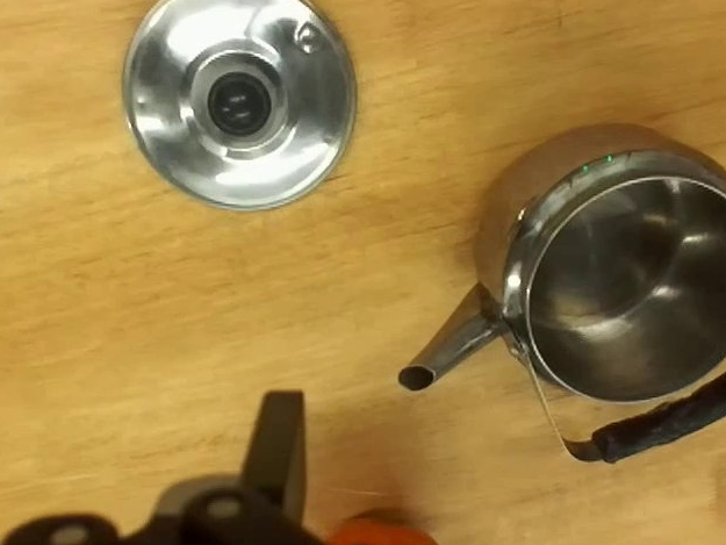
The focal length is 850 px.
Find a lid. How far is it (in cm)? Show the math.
Location: (241, 86)
Opposite edges: (134, 38), (344, 143)
Apparent size = √((344 - 134)² + (143 - 38)²) = 235 px
Actual size ≈ 9.3 cm
Distance = focal length · actual size / apparent size = 850 · 9.3 / 235 = 33.6 cm
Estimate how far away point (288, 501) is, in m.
0.127
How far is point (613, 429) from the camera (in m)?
0.378
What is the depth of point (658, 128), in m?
0.386
